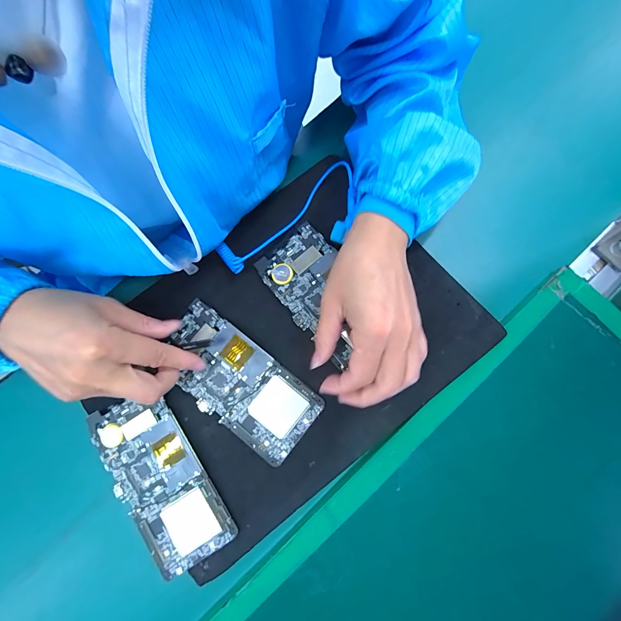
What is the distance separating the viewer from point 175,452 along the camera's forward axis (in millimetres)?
289

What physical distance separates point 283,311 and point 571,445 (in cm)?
33.6

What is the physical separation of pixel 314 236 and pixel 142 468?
263 millimetres

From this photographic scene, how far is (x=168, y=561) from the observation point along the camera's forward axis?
278 millimetres

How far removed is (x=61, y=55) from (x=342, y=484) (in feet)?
1.134

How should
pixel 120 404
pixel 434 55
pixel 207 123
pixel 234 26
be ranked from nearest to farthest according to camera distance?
pixel 234 26 → pixel 207 123 → pixel 434 55 → pixel 120 404

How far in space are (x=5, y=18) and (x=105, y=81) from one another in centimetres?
4.3

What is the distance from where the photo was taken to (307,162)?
1.230ft

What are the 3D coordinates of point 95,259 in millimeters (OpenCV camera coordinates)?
(-170, -40, 260)

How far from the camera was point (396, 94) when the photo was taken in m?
0.281

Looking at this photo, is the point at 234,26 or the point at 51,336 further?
the point at 51,336

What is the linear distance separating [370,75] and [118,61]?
22.0cm

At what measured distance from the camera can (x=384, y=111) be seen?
0.290 m

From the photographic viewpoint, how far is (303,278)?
1.033 feet

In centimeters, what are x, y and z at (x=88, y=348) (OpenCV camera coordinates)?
(-15.0, 2.6, 22.2)

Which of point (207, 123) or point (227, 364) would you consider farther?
point (227, 364)

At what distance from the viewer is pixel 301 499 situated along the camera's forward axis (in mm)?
286

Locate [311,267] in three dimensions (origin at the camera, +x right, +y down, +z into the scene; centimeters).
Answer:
(0.1, -4.1, 31.6)

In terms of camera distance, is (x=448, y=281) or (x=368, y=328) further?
(x=448, y=281)

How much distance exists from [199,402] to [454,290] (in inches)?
10.13

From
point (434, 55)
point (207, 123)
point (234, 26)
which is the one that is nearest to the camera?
point (234, 26)

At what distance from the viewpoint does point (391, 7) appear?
0.228 m

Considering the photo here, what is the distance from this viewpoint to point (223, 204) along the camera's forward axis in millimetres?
272
